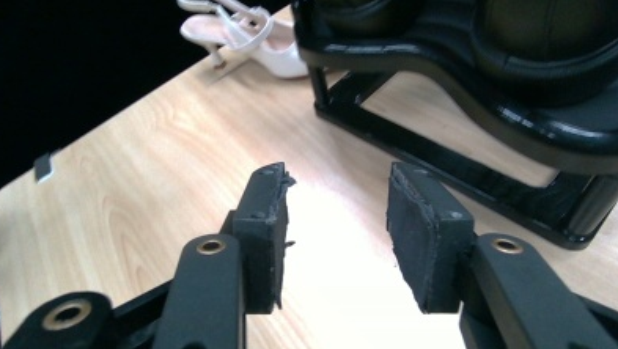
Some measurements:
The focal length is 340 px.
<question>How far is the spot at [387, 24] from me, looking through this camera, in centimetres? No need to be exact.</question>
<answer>Roughly 24 cm.</answer>
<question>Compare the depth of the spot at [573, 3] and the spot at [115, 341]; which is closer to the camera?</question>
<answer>Going with the spot at [115, 341].</answer>
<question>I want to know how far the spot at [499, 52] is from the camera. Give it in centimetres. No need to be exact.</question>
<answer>I'd estimate 18 cm.</answer>
